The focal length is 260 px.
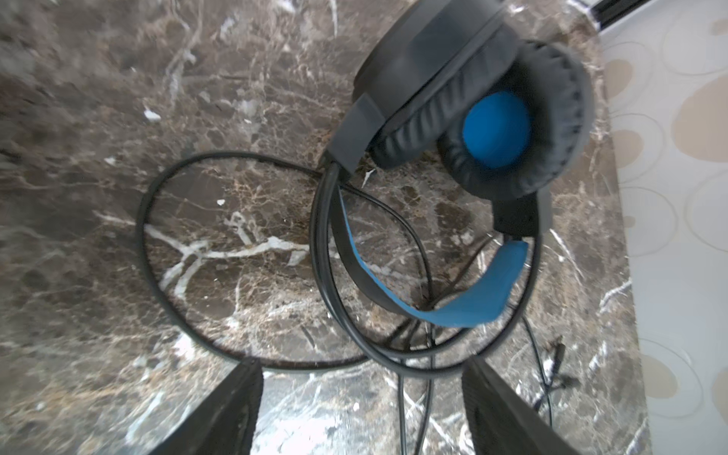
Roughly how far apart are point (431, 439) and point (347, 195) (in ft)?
0.62

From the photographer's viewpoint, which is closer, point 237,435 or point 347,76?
point 237,435

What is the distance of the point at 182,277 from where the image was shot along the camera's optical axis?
5.59 inches

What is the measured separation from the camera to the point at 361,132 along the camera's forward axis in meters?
0.13

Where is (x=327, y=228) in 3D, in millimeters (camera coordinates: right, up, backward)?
(-20, 0, -138)

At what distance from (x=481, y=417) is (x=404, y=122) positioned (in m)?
0.12

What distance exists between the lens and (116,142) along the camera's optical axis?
135 mm

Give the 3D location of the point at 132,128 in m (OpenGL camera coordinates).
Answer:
(-0.126, 0.051, -0.138)

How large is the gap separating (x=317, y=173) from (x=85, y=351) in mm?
148

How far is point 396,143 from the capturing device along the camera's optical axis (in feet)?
0.46

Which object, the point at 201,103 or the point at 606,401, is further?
the point at 606,401

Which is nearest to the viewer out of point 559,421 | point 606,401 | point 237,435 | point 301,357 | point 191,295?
point 237,435

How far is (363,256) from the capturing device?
0.625 ft

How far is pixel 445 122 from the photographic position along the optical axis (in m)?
0.13

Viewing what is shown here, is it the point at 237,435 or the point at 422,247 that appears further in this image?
the point at 422,247

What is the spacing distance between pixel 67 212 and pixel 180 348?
0.08 m

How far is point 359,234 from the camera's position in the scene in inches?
7.49

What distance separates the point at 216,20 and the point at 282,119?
6.7cm

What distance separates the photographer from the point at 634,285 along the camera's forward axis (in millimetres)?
406

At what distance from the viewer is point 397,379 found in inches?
7.61

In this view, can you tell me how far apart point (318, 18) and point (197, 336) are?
0.711 ft

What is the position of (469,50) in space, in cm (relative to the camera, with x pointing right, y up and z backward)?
(4.8, 7.6, -11.8)

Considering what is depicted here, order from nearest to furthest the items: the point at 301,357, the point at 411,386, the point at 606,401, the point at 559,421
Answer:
1. the point at 301,357
2. the point at 411,386
3. the point at 559,421
4. the point at 606,401
